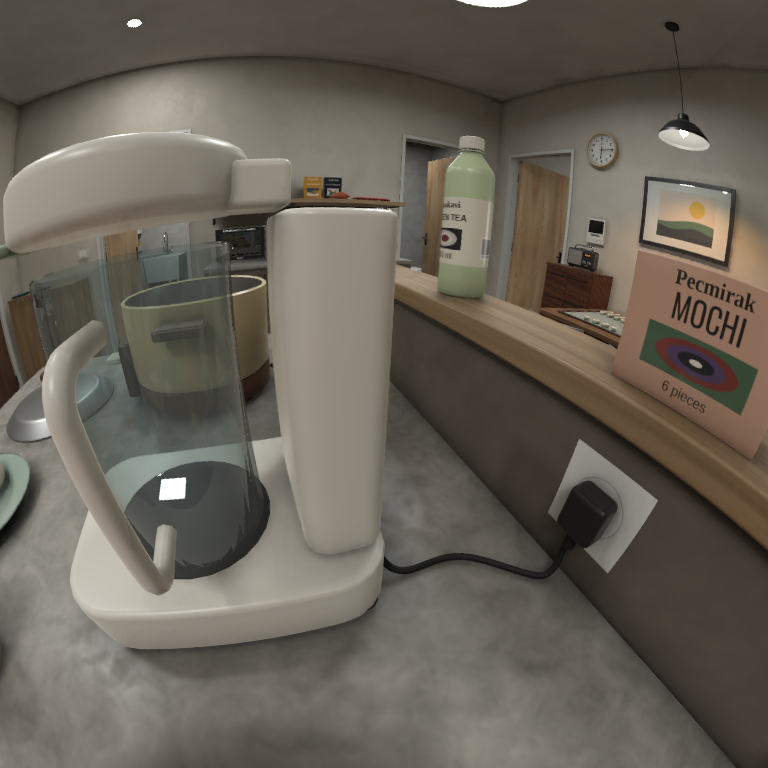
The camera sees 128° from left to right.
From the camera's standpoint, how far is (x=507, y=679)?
159mm

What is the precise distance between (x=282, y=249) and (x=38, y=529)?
390 millimetres

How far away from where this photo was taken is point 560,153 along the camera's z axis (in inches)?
87.32

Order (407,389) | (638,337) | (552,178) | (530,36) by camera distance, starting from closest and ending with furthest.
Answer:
(638,337), (407,389), (530,36), (552,178)

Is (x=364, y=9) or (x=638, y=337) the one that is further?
(x=364, y=9)

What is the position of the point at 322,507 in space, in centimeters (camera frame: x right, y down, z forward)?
(-3.3, 6.6, 17.3)

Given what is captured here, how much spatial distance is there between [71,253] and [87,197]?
10.618 ft

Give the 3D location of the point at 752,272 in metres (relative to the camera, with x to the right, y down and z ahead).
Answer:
(2.124, -0.643, 1.078)

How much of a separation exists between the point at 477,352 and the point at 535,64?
3.04m

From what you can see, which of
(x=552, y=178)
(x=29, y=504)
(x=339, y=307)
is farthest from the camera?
(x=552, y=178)

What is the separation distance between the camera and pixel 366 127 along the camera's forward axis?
93.68 inches

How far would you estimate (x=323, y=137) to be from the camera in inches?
90.84

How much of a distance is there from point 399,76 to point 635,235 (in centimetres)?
240.4

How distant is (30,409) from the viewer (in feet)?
1.15

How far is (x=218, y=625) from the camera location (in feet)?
0.50

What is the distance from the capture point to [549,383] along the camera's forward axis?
238mm

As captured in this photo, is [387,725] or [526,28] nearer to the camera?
[387,725]

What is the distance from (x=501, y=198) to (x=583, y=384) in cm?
359.3

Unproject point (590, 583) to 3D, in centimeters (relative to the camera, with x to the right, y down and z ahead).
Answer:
(16.7, 16.1, 21.0)

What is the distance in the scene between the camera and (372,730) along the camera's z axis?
0.13 meters

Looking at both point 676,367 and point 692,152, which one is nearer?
point 676,367

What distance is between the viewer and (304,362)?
0.14 m

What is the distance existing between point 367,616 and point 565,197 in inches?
165.34
